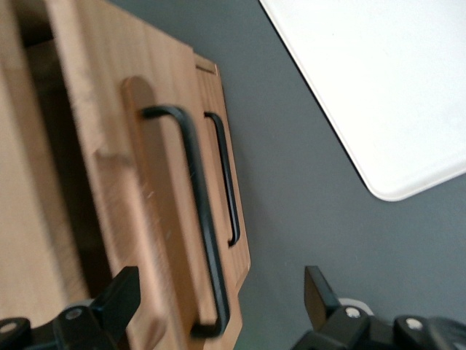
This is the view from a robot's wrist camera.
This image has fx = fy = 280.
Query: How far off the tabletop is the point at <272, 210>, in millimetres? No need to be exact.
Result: 0mm.
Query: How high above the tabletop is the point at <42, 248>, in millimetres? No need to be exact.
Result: 324mm.
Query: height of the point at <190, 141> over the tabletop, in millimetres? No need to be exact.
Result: 265mm.
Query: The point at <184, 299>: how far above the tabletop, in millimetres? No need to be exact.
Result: 281mm.
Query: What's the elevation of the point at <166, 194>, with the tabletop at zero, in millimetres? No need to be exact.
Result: 268mm.
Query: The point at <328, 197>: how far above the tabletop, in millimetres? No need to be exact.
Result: 0mm.
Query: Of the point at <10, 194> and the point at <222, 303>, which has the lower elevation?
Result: The point at <222, 303>.
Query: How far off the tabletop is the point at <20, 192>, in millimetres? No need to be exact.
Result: 322mm.
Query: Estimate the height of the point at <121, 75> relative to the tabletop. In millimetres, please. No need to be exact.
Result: 276mm.
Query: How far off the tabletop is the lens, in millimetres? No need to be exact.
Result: 441mm.
